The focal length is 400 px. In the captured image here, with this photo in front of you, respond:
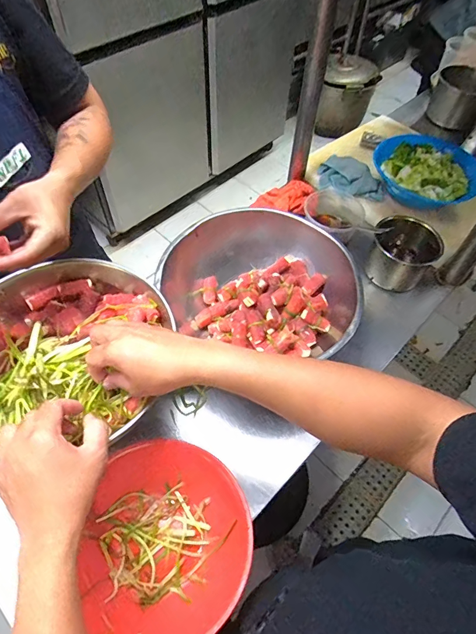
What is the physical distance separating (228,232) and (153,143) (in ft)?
4.771

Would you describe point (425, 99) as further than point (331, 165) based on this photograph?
Yes

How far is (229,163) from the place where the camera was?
2179 mm

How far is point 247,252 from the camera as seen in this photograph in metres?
0.749

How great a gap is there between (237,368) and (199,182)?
1.895 metres

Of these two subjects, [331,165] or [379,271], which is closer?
[379,271]

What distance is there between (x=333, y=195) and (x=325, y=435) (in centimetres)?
64.5

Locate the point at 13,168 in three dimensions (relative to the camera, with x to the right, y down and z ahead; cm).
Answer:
(-30.2, -19.9, 53.1)

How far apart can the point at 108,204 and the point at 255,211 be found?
1.313m

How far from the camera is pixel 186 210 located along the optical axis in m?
2.347

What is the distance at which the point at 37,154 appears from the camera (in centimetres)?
57.2

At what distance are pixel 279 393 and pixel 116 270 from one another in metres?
0.331

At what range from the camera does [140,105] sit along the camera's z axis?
1810 mm

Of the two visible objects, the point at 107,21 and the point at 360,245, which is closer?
the point at 360,245

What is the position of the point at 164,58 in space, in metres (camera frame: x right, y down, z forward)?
(-0.315, -1.112, 1.702)

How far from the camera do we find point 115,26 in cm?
135.5

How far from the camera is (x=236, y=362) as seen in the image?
40.6cm

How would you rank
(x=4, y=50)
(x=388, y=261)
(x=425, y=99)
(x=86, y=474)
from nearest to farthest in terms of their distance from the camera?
1. (x=86, y=474)
2. (x=4, y=50)
3. (x=388, y=261)
4. (x=425, y=99)

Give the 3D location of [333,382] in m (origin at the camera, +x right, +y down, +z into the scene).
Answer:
(0.094, 0.064, 0.388)

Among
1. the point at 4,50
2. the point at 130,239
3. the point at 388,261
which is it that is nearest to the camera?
the point at 4,50

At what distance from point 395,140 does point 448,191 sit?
0.626 ft

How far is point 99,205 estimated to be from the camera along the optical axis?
193.5 cm

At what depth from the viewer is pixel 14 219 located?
1.477 feet
